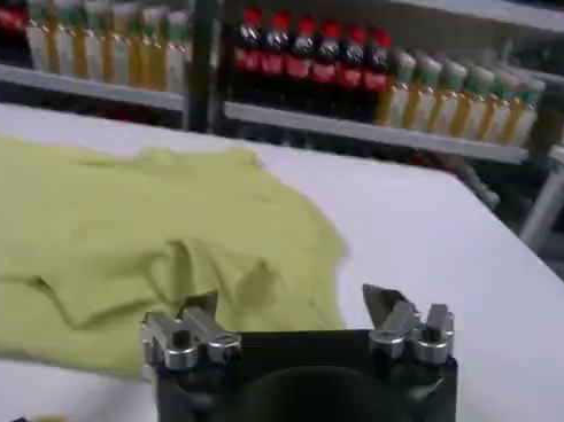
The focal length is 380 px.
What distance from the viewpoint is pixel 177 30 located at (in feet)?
3.339

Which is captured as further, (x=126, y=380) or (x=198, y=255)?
(x=198, y=255)

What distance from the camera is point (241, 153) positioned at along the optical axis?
539 mm

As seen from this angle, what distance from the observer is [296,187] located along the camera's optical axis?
485mm

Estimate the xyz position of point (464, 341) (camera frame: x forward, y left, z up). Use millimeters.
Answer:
(286, -140, -100)

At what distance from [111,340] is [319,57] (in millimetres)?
959

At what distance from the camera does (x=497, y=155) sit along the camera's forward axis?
1.092 meters

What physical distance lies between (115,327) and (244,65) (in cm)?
92.2

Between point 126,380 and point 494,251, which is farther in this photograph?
point 494,251

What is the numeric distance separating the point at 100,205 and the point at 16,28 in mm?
951

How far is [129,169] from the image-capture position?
17.77 inches

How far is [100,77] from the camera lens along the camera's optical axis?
1.054 m

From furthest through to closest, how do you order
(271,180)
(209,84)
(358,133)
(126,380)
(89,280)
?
(358,133)
(209,84)
(271,180)
(89,280)
(126,380)

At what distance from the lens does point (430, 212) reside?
486 mm

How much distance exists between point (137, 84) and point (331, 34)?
55.0cm

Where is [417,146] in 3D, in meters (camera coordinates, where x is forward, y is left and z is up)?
(1.111, -0.396, 0.189)

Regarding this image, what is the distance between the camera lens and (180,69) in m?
1.044
